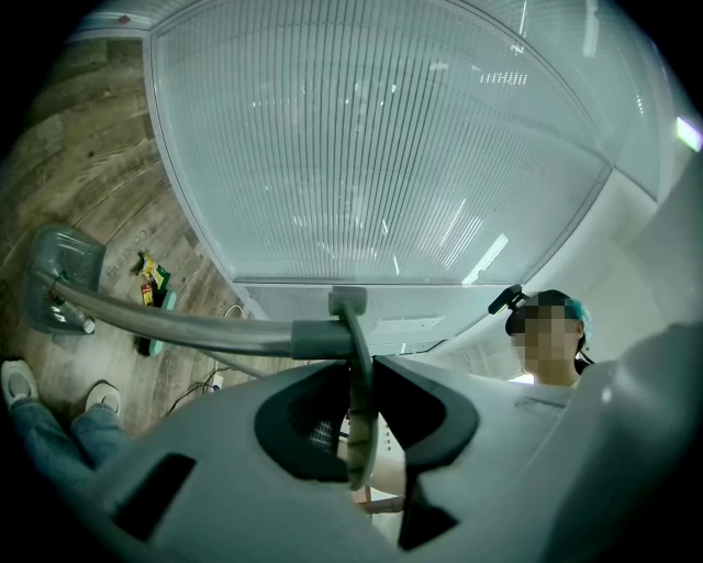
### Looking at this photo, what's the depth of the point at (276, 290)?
About 1.015 meters

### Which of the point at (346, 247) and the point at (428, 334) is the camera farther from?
The point at (428, 334)

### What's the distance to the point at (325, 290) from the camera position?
About 1.055 meters

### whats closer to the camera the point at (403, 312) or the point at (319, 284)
The point at (319, 284)

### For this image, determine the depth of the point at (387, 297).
About 1.176 meters

